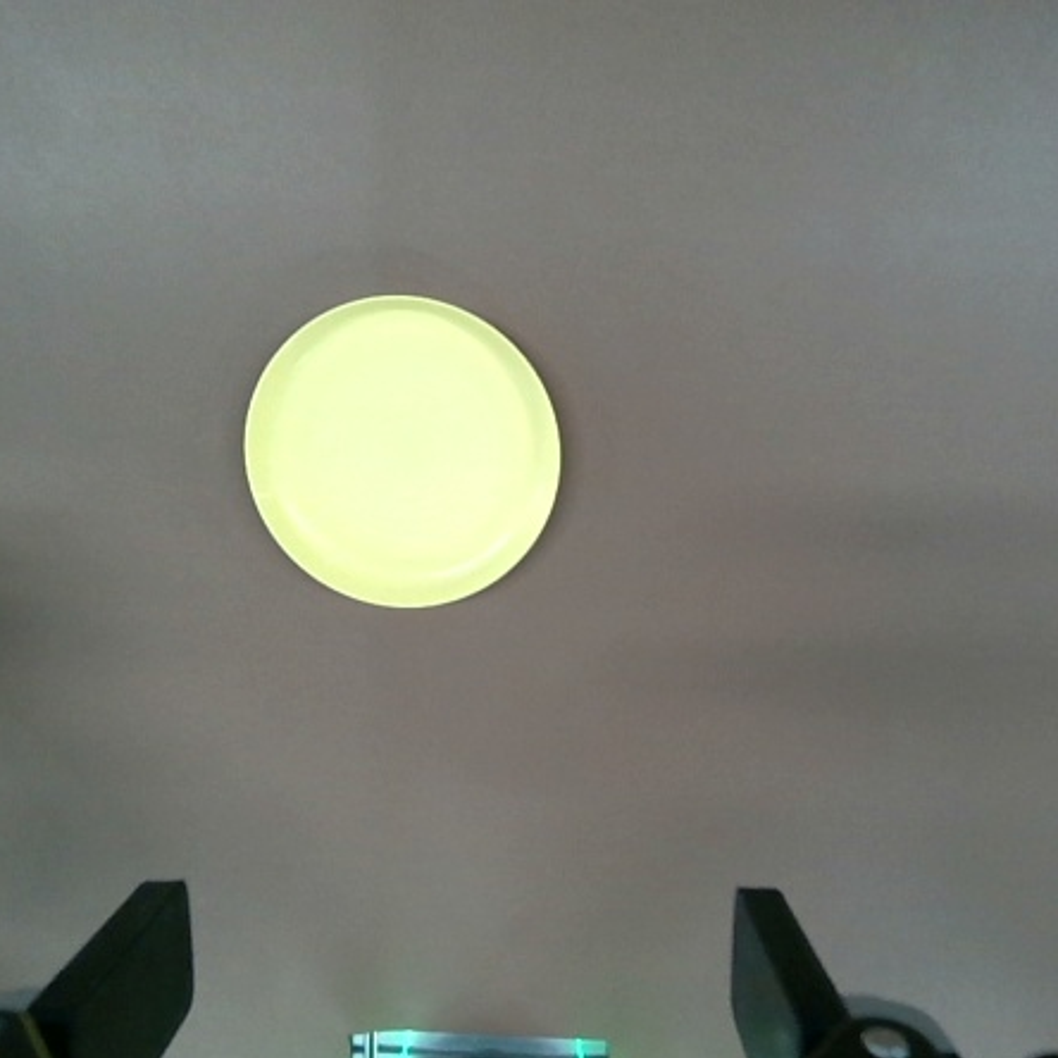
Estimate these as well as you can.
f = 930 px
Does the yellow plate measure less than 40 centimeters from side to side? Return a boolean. true
